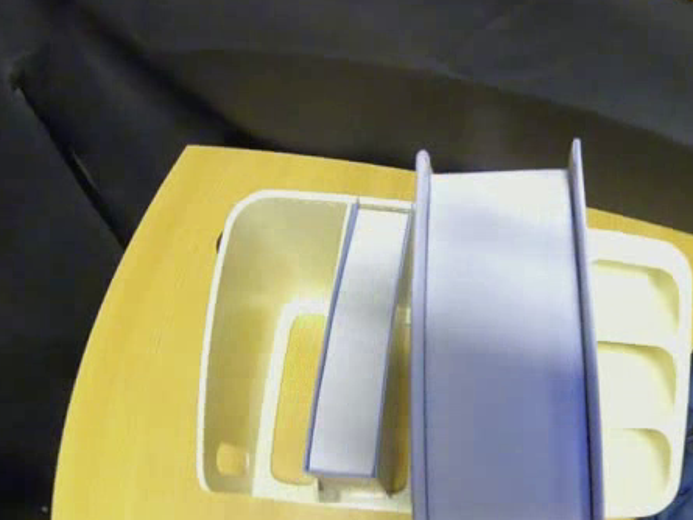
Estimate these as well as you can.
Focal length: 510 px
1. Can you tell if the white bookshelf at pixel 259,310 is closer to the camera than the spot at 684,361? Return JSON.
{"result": false}
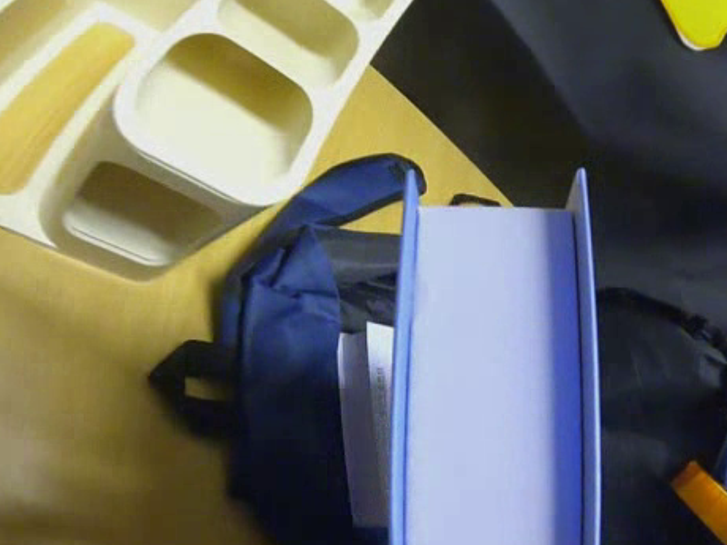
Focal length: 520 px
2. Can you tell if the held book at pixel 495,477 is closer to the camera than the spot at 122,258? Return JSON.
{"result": true}
